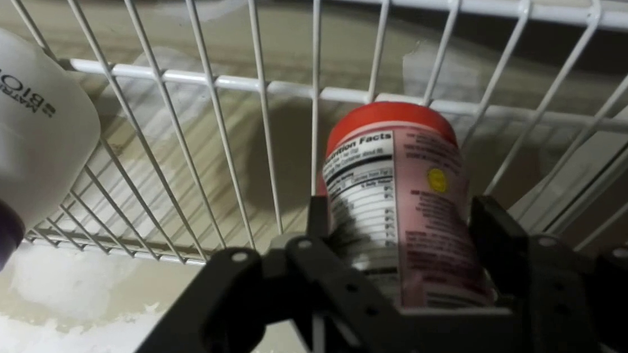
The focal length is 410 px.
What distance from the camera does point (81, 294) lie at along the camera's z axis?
41.4cm

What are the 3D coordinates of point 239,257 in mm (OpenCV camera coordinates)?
(-21, 22, 115)

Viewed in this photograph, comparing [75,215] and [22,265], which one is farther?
[22,265]

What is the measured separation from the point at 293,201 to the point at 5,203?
0.537 ft

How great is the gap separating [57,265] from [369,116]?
398 mm

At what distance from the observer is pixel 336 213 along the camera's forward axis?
159 millimetres

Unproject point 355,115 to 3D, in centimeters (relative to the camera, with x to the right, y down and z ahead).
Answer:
(1.8, -2.7, 18.1)

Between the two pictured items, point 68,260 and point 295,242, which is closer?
point 295,242

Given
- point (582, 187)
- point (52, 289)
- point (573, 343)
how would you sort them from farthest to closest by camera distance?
point (52, 289) > point (582, 187) > point (573, 343)

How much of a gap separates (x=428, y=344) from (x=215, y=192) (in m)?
0.241

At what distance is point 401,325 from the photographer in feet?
0.264

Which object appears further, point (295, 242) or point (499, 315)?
point (295, 242)

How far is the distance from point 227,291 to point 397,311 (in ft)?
0.134

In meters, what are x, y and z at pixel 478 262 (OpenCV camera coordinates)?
(0.059, 0.031, 0.146)

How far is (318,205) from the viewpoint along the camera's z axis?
15.3 centimetres

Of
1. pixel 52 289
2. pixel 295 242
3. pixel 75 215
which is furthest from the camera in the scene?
pixel 52 289

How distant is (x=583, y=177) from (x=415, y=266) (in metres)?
0.160

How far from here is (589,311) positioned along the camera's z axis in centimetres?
8.6

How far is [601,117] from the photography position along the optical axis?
179 mm

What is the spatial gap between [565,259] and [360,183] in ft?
0.237

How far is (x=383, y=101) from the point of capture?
7.15 inches

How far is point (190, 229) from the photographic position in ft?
1.122

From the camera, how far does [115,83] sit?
0.205 m
